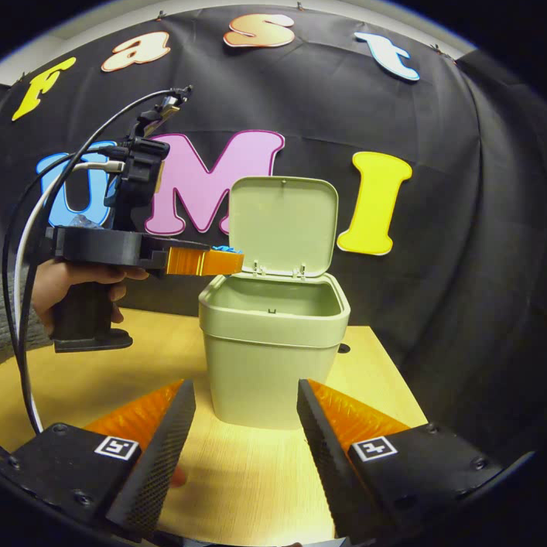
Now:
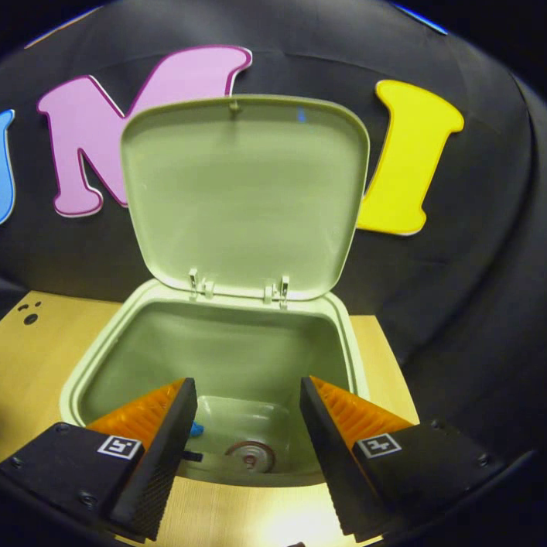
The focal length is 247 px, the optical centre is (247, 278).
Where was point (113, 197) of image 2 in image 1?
[193, 225]
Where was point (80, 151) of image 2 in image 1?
[174, 189]
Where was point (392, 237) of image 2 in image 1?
[370, 257]
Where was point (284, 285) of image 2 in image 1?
[303, 268]
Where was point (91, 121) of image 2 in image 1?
[184, 169]
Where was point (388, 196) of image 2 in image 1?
[364, 227]
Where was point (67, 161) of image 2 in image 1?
[163, 195]
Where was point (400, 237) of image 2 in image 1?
[376, 257]
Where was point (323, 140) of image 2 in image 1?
[319, 197]
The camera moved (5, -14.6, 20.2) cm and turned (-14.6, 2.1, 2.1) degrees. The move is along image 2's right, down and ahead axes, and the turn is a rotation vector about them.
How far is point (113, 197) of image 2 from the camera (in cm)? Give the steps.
In image 1: (193, 225)
Lens distortion: too large to triangulate
Depth ~ 33.6 cm
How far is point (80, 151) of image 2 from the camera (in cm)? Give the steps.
In image 1: (174, 189)
Lens distortion: too large to triangulate
Depth ~ 26.7 cm
